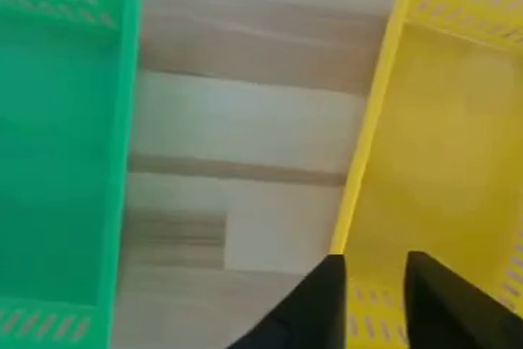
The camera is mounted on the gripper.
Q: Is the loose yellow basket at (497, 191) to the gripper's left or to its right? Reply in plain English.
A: Relative to the end effector, the loose yellow basket at (497, 191) falls on the right.
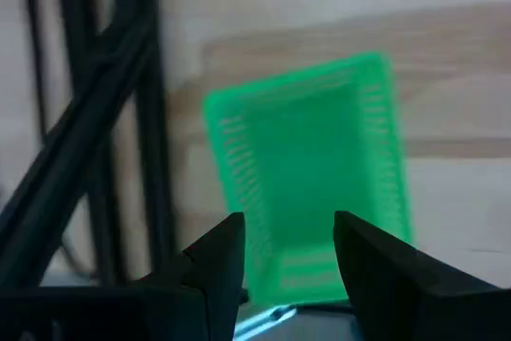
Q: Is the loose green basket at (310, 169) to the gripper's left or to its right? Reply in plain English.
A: Relative to the end effector, the loose green basket at (310, 169) falls on the right.
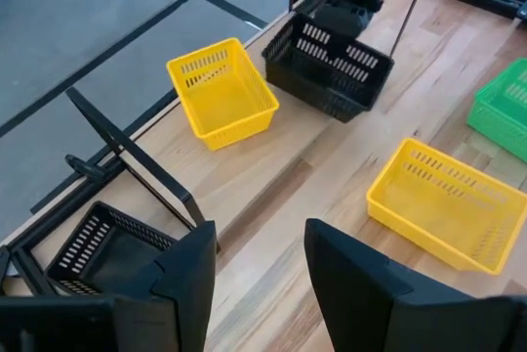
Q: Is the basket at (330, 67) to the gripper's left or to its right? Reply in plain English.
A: Relative to the end effector, the basket at (330, 67) falls on the right.
